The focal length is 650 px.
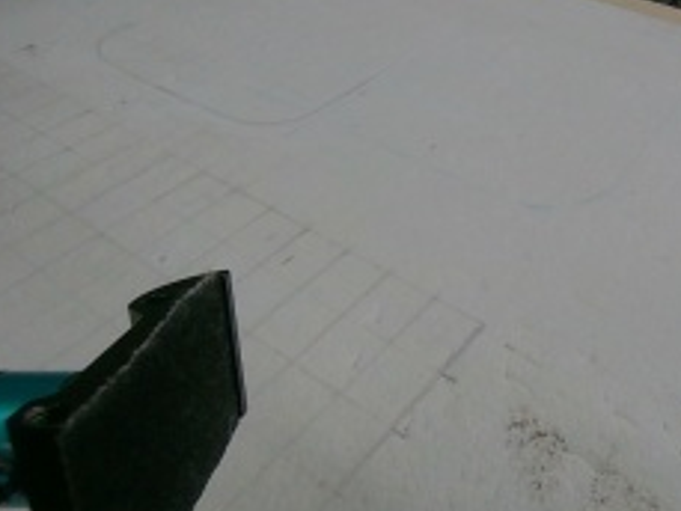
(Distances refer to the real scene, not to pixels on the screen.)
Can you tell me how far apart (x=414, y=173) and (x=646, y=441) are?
0.462 feet

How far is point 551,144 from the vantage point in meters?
0.275

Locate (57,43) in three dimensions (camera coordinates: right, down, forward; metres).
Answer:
(-0.146, -0.112, 0.372)

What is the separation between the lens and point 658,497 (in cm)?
15.7

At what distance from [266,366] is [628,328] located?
4.56 inches

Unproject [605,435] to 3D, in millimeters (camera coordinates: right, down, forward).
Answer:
(75, 51, 172)

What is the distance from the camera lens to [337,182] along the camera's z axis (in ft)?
0.871

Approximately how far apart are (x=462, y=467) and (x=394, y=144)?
6.10 inches

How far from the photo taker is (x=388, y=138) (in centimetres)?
28.7

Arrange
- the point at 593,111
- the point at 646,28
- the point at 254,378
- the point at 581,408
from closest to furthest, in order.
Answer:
the point at 581,408, the point at 254,378, the point at 593,111, the point at 646,28

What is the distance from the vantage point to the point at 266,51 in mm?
353

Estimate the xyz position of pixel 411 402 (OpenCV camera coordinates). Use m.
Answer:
(0.021, 0.043, 0.187)

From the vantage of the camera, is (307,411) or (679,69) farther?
(679,69)

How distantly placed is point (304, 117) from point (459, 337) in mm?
144

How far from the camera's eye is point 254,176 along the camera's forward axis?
27.3 cm

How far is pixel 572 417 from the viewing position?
0.177 meters

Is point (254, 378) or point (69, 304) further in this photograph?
point (69, 304)

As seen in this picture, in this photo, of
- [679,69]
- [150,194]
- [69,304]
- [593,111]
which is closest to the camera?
[69,304]

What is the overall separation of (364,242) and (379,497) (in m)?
0.099

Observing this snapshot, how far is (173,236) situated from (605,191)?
0.548 ft

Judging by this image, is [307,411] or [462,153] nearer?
[307,411]

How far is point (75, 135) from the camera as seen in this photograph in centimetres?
30.4

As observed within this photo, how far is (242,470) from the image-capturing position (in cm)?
17.7
